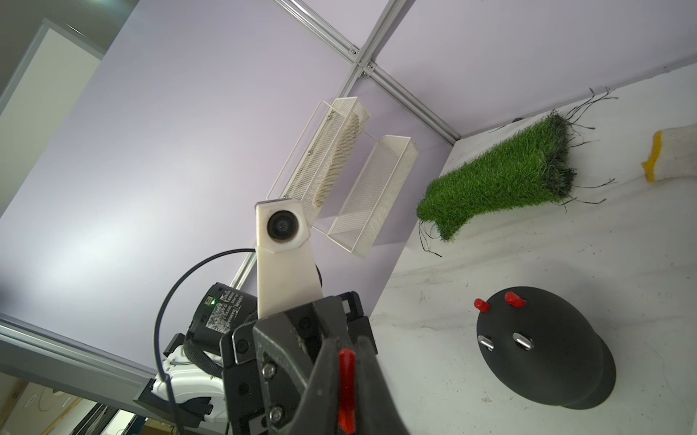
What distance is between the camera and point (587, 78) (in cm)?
46.2

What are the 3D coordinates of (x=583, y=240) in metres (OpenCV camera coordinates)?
(0.349, 0.039, 0.356)

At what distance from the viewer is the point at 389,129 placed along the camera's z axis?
2.614 ft

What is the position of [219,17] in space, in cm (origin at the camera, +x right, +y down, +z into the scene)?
(-33.3, -48.2, 64.9)

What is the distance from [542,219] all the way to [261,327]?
486 millimetres

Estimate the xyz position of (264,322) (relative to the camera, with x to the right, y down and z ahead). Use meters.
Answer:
(-0.050, 0.064, 0.152)

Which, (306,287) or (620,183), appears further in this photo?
(620,183)

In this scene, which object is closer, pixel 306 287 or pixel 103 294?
pixel 306 287

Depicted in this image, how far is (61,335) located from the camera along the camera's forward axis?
0.610m

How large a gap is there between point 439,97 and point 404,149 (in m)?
0.234

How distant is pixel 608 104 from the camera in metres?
0.415

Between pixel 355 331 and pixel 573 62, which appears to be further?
pixel 573 62

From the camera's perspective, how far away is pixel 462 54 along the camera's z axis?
0.564 metres

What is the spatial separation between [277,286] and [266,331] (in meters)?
0.043

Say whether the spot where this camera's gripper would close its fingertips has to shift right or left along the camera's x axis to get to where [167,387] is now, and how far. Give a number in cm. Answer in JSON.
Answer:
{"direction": "left", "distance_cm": 24.7}

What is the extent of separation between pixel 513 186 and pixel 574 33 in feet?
0.845

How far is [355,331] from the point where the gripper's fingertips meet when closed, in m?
0.095

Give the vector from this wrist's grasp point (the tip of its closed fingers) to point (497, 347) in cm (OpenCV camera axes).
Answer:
(17.4, 9.3, 18.3)

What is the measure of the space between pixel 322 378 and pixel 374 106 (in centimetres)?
80.1

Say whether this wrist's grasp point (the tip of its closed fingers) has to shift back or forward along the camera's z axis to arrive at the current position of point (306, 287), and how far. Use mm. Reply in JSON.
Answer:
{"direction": "forward", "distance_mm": 95}

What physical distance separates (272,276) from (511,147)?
0.566m

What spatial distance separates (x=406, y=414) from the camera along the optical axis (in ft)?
1.562

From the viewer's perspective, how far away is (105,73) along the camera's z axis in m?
0.597

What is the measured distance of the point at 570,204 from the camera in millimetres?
395

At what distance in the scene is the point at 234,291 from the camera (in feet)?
0.801

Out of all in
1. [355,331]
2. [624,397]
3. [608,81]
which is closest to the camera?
[355,331]

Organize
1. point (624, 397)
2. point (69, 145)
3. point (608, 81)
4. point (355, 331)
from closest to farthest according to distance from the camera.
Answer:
point (355, 331), point (624, 397), point (608, 81), point (69, 145)
